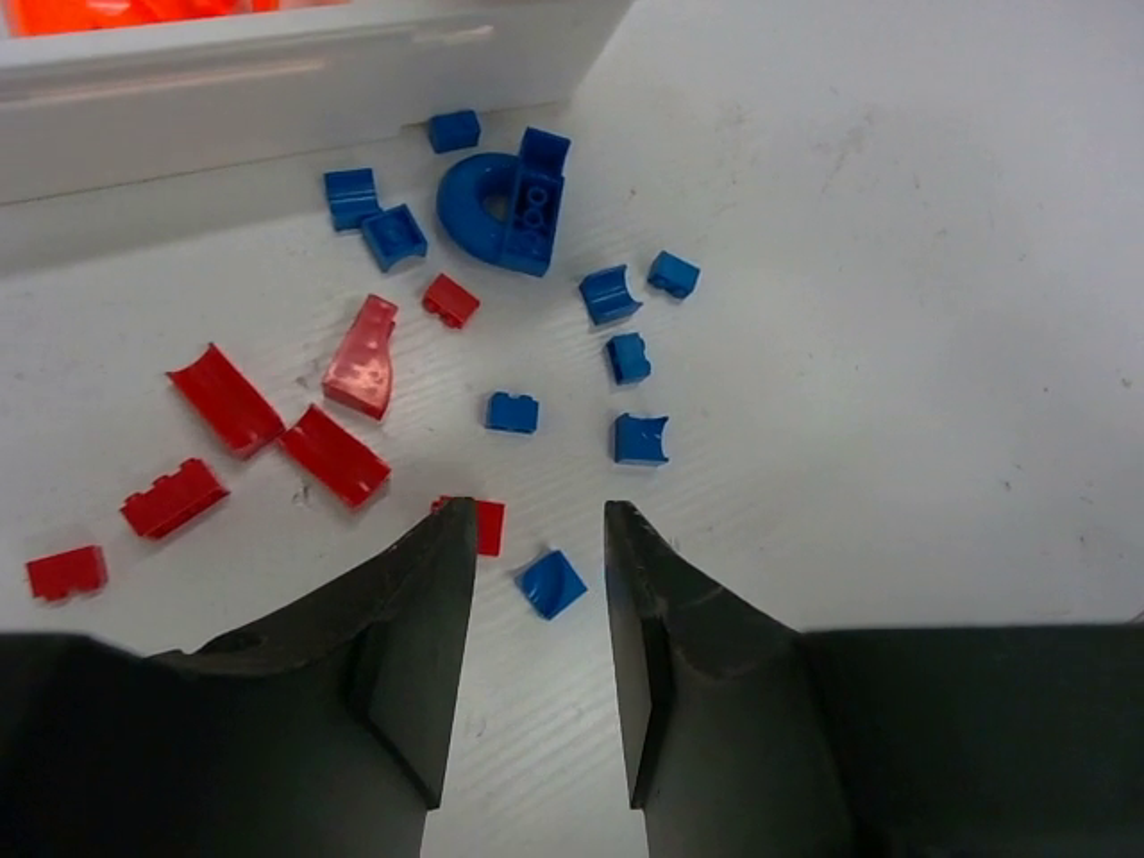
Suppose the image is cut down the middle and the two halves trade places. Would the blue square lego at (395, 236) then sit in the right-hand half? Yes
Would a line sliding down from the top of the photo reach the blue square lego at (395, 236) before the small blue brick at (549, 581)? Yes
To fix the centring error on the blue square lego at (395, 236), should the camera be rotated right or left? Left
